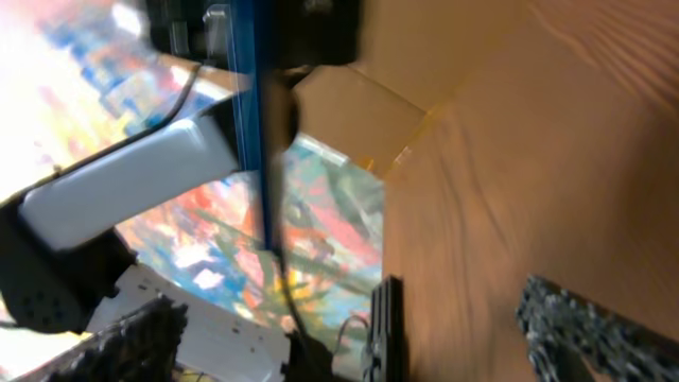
To bring the tool in line with the phone located at (255, 138), nudge it left.
The up/down move of the end effector in its own frame that lines it up with the phone located at (255, 138) is 39 mm up.
